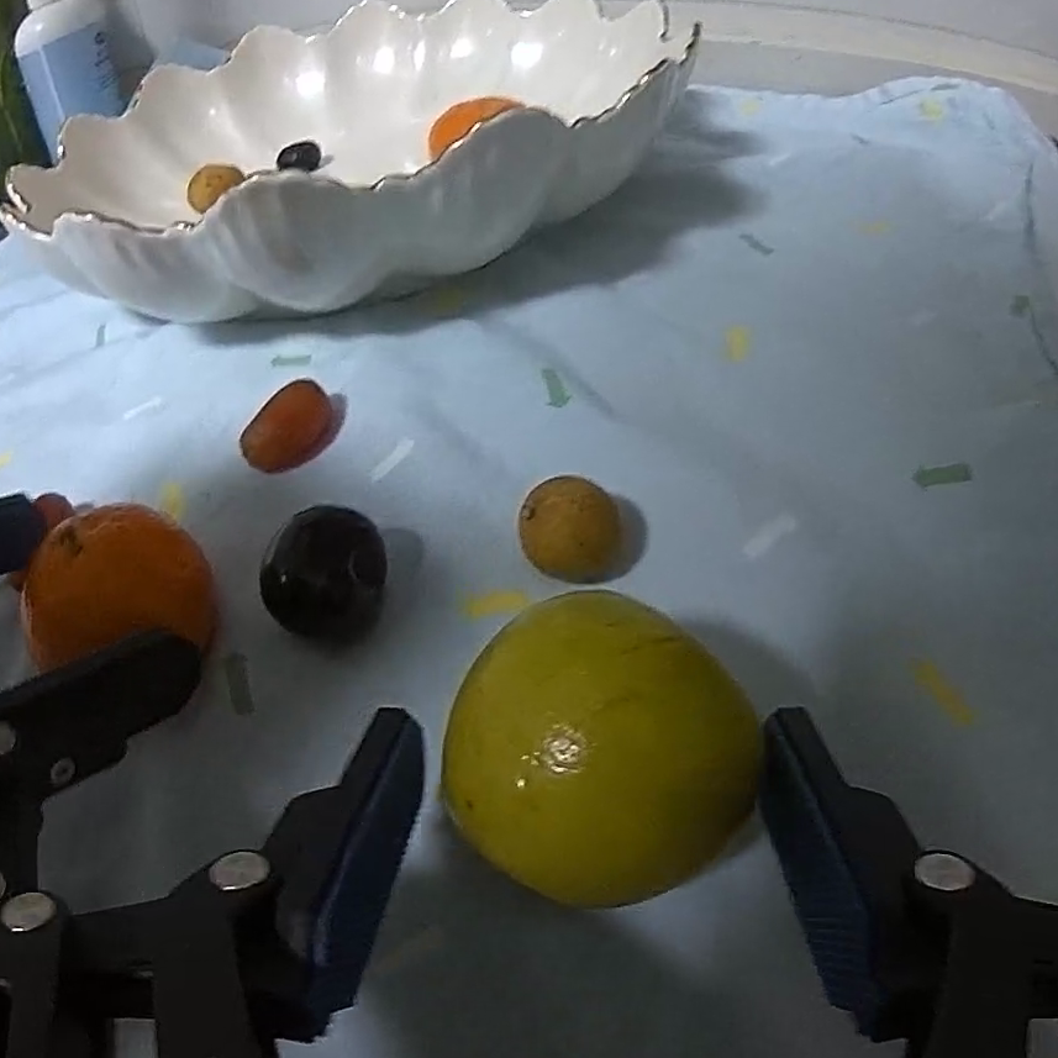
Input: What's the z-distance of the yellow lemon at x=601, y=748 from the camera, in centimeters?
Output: 9.2 cm
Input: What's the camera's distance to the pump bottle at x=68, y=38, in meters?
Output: 0.315 m
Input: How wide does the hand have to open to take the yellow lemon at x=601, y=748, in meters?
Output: 0.044 m
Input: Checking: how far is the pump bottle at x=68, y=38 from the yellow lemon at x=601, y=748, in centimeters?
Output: 50.7 cm
